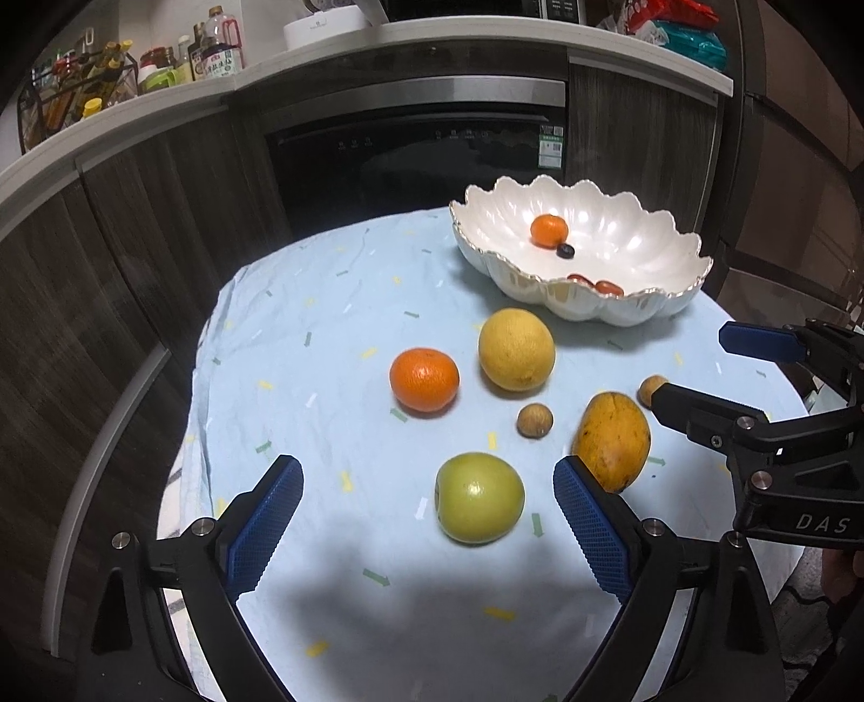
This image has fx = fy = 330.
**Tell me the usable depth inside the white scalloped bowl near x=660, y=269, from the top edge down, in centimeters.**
about 6.1 centimetres

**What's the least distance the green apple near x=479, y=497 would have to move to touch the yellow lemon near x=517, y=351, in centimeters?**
about 6.5 centimetres

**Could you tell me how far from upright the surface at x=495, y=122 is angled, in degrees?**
about 2°

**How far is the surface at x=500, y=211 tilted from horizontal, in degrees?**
about 44°

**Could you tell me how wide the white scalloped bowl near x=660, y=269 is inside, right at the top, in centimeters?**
about 27.3 centimetres

